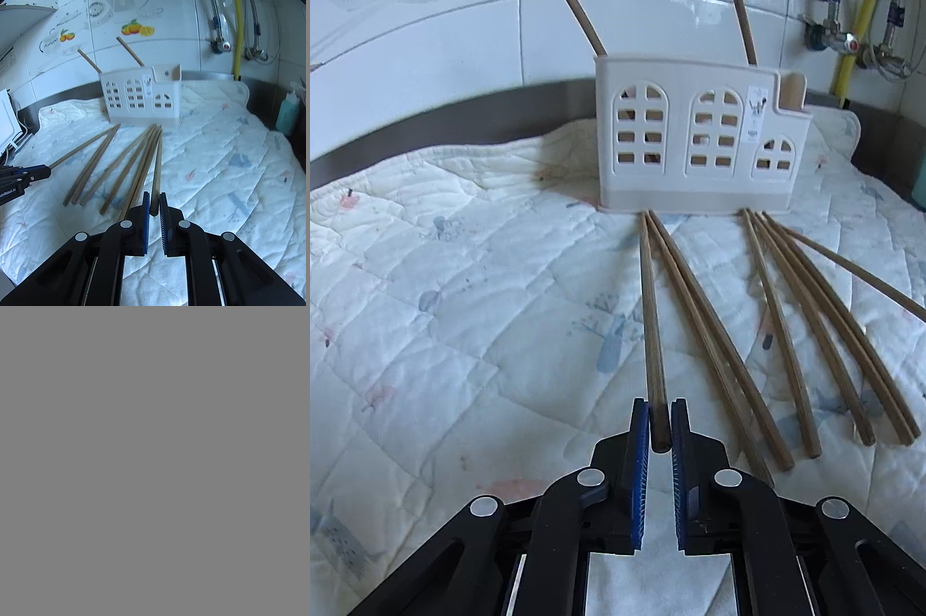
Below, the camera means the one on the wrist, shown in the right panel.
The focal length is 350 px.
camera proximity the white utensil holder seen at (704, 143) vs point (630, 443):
point (630, 443)
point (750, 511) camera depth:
6.2 centimeters
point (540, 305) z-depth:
22.3 centimeters
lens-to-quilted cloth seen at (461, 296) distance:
23.4 centimeters
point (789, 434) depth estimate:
15.0 centimeters
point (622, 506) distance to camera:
7.1 centimeters
